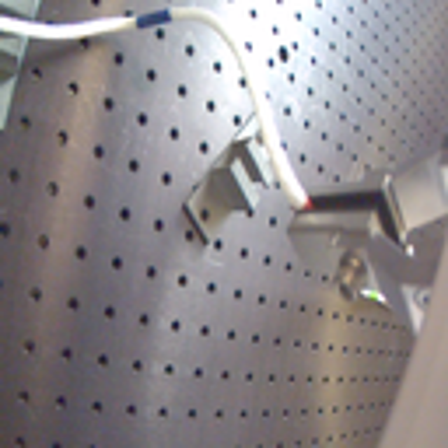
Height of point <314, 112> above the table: 0.0cm
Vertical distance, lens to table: 22.8cm
